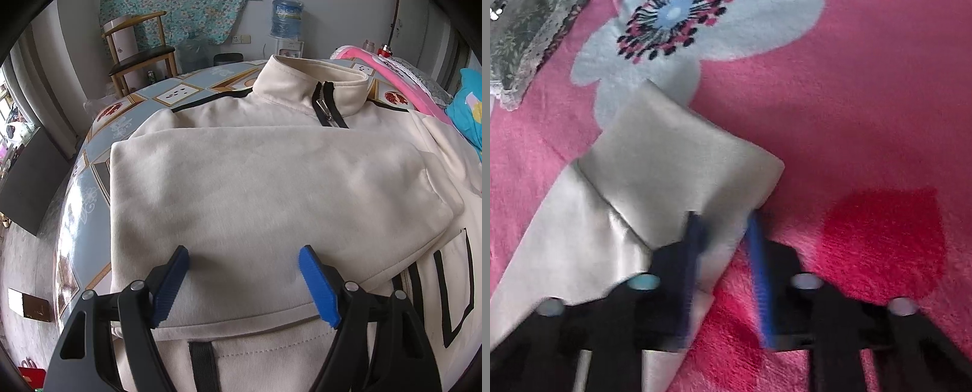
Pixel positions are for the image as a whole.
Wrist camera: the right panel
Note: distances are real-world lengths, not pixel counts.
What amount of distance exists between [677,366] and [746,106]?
0.123 m

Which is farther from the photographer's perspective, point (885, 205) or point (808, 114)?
point (808, 114)

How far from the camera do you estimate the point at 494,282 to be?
8.03 inches

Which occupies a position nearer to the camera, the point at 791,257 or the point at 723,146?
the point at 791,257

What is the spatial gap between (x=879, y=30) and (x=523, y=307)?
26.3 cm

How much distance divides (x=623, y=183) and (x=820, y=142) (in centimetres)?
9.4

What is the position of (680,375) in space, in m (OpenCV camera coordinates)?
(-0.020, 0.076, 0.115)

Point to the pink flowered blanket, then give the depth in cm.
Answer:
(896,77), 11.4 cm

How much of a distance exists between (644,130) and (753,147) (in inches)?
2.38

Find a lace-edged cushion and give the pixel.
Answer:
(534, 30)

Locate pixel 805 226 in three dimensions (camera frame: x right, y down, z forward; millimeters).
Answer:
(27, 12, 114)

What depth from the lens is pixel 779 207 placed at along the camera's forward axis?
0.398 ft

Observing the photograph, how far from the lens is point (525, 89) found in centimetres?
29.1

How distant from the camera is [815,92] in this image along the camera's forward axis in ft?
0.430

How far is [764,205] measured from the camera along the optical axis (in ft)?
0.407

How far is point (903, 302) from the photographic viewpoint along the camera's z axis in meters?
0.071

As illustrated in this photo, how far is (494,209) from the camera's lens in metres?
0.241

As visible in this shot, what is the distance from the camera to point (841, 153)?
0.116 m

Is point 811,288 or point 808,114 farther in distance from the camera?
point 808,114
